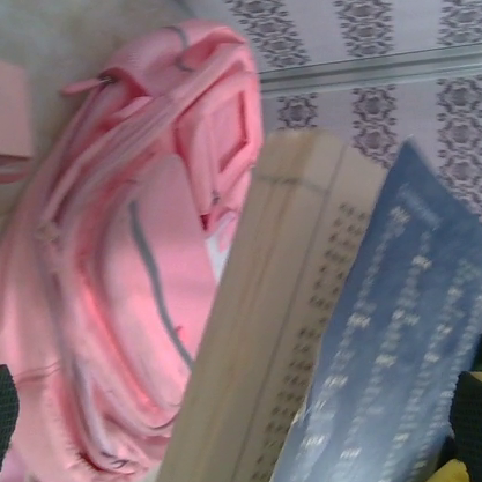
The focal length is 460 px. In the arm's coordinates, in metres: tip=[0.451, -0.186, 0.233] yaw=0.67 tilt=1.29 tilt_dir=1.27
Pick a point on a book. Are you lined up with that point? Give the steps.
Book: pixel (362, 274)
Where the gripper would land if lowered straight down: left of the image
Offset right in the image ≈ 0.028 m
Offset up in the image ≈ 0.025 m
Image right, in the arm's axes = (cos(yaw), sin(yaw)) = (cos(0.67), sin(0.67)) = (0.784, 0.621)
Image up, in the arm's axes = (-sin(yaw), cos(yaw)) = (-0.621, 0.784)
Move = offset right × image right + offset up × image up = 0.028 × (0.784, 0.621) + 0.025 × (-0.621, 0.784) = (0.006, 0.037) m
New position = tip + move = (0.451, -0.186) + (0.006, 0.037) = (0.457, -0.149) m
Distance to move = √(0.006² + 0.037²) = 0.037 m
Lined up (within 0.02 m)? 0.037 ≥ 0.02, so no
